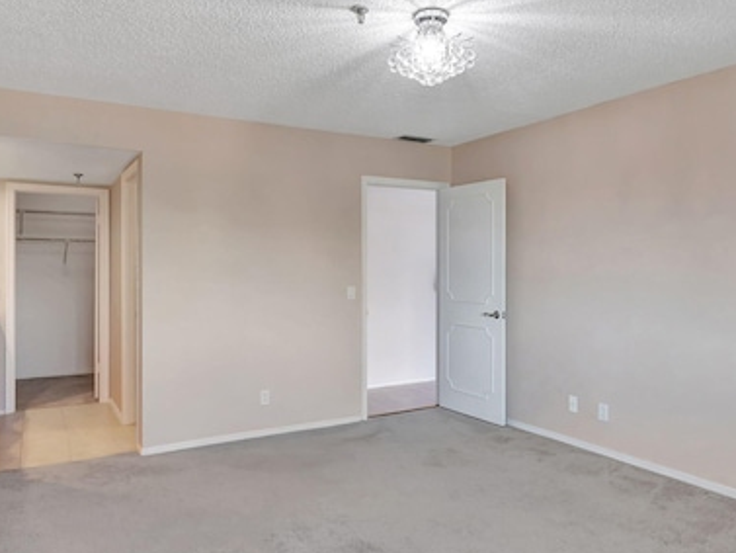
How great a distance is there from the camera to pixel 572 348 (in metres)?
4.41

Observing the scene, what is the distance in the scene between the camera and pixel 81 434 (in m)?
4.86

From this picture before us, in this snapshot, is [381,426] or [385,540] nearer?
[385,540]

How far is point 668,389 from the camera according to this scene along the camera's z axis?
375 centimetres

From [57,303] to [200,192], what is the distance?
4.25 meters

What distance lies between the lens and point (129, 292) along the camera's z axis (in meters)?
4.89

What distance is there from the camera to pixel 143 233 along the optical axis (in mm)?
4290

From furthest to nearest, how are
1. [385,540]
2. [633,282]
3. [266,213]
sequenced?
1. [266,213]
2. [633,282]
3. [385,540]

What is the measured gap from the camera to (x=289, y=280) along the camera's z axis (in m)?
4.87

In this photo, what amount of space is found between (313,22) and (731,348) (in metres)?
2.92

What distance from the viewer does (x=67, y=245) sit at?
7647mm

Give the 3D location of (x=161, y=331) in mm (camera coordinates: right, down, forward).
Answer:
(-1488, 394, 4360)

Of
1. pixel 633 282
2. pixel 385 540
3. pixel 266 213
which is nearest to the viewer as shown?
pixel 385 540

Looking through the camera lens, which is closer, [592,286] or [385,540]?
[385,540]

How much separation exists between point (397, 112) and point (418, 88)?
582mm

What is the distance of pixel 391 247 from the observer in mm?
7042

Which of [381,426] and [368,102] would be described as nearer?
[368,102]

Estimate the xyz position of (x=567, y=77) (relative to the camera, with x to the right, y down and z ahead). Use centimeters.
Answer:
(121, -121, 360)

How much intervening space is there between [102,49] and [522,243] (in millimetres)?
3283

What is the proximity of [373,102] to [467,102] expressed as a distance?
2.13 feet

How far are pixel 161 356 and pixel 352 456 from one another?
155 centimetres

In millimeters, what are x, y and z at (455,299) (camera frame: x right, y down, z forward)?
(812, 214, 5475)

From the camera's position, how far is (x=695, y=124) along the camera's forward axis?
3.57 metres
